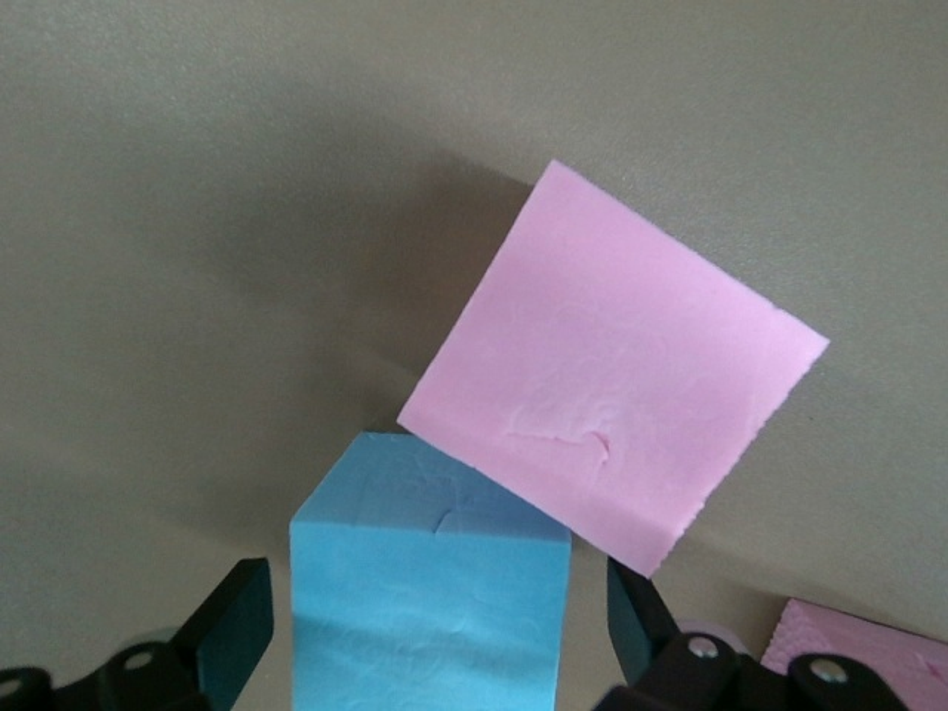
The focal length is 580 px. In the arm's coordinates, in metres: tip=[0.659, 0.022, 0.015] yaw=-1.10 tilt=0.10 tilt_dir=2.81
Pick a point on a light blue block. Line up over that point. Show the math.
Light blue block: at (430, 573)
Going straight down, the gripper lands at: (439, 566)
Gap right in the picture ≈ 0.004 m
Gap up in the picture ≈ 0.021 m
Picture right, in the arm's axes = (cos(yaw), sin(yaw)) = (cos(-1.10), sin(-1.10)) = (0.454, -0.891)
Picture up, in the arm's axes = (-sin(yaw), cos(yaw)) = (0.891, 0.454)
Move = gap right × picture right + gap up × picture up = 0.004 × (0.454, -0.891) + 0.021 × (0.891, 0.454) = (0.021, 0.006) m
New position = tip + move = (0.659, 0.022) + (0.021, 0.006) = (0.680, 0.028) m
Distance to move = √(0.021² + 0.006²) = 0.022 m
Already lined up (within 0.02 m)? 0.022 ≥ 0.02, so no
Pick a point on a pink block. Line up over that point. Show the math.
Pink block: at (608, 374)
Going straight down, the gripper lands at: (439, 566)
Gap right in the picture ≈ 0.039 m
Gap up in the picture ≈ 0.065 m
Picture right, in the arm's axes = (cos(yaw), sin(yaw)) = (cos(-1.10), sin(-1.10)) = (0.454, -0.891)
Picture up, in the arm's axes = (-sin(yaw), cos(yaw)) = (0.891, 0.454)
Move = gap right × picture right + gap up × picture up = 0.039 × (0.454, -0.891) + 0.065 × (0.891, 0.454) = (0.076, -0.005) m
New position = tip + move = (0.659, 0.022) + (0.076, -0.005) = (0.735, 0.017) m
Distance to move = √(0.076² + (-0.005)²) = 0.076 m
Already lined up (within 0.02 m)? 0.076 ≥ 0.02, so no
